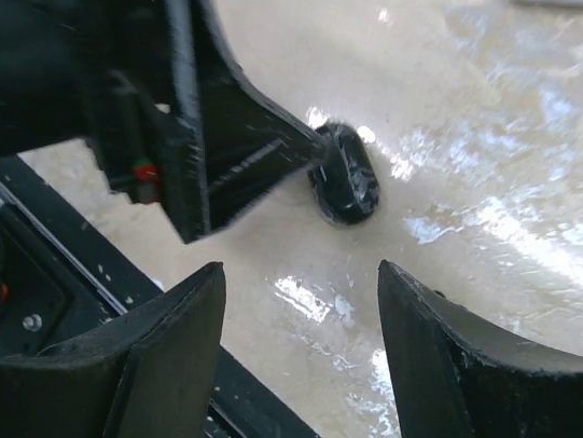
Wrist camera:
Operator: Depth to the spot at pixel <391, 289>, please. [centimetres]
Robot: 12.3 cm
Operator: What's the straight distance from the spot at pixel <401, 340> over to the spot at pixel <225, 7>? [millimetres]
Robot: 313 mm
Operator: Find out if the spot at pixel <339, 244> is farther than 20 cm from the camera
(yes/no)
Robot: yes
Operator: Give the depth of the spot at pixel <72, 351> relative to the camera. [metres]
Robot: 0.072 m
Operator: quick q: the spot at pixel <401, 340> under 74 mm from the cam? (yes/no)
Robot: no
